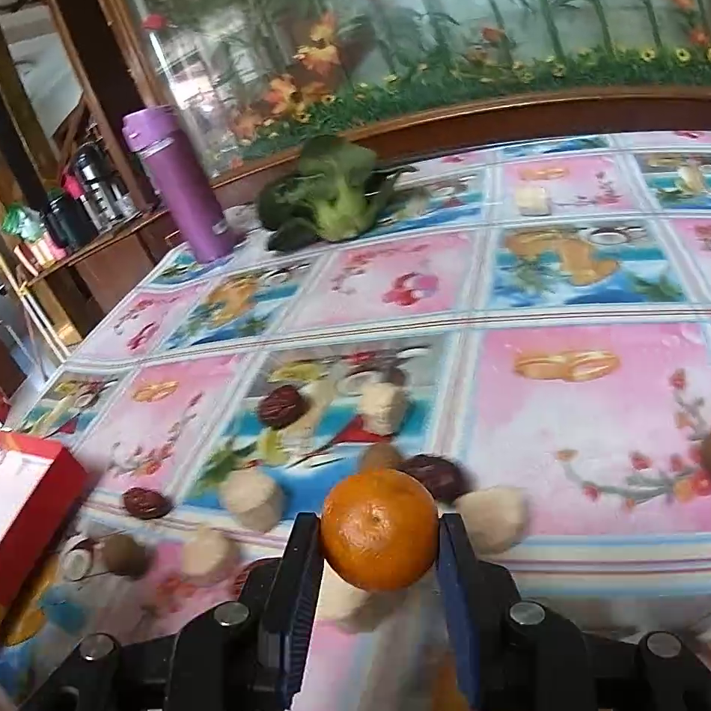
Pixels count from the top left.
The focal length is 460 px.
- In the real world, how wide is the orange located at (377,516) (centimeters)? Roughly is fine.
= 3
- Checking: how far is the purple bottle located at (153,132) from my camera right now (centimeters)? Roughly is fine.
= 43
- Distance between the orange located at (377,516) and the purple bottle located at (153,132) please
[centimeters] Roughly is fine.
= 54
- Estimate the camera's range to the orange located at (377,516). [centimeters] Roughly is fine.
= 11
